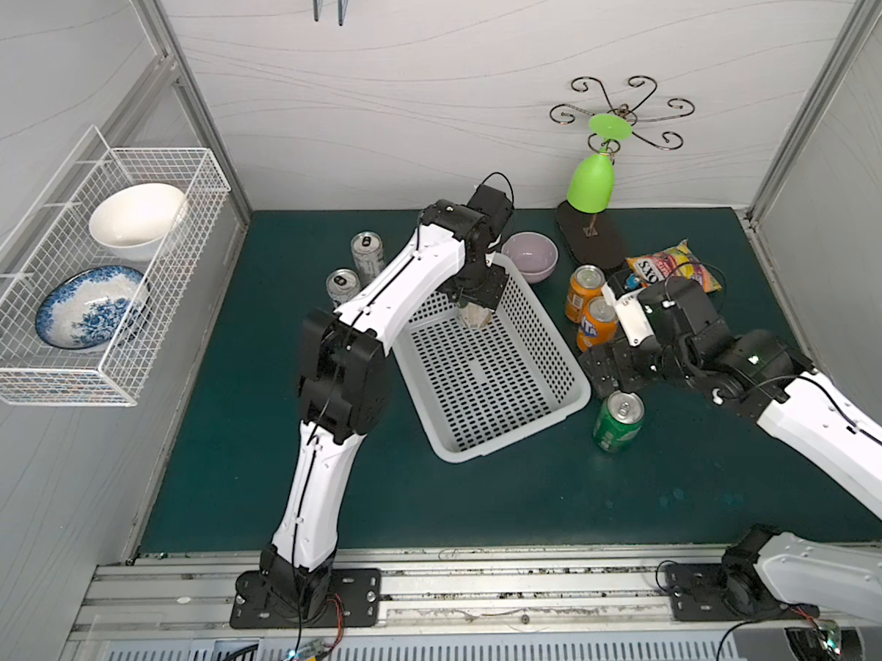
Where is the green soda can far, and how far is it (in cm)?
(619, 420), 81.2 cm
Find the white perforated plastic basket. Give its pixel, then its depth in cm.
(485, 380), 96.7 cm
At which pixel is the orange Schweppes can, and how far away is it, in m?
(596, 329), 0.938 m
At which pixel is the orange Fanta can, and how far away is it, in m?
(586, 281), 0.990 m
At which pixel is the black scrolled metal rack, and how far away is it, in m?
(617, 122), 0.947 m
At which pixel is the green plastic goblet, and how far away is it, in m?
(588, 191), 1.006 m
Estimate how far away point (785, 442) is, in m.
0.513
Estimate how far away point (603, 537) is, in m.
0.808
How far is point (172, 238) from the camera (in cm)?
67.3
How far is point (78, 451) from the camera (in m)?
0.729
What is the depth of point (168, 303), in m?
0.665
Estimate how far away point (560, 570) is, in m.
0.788
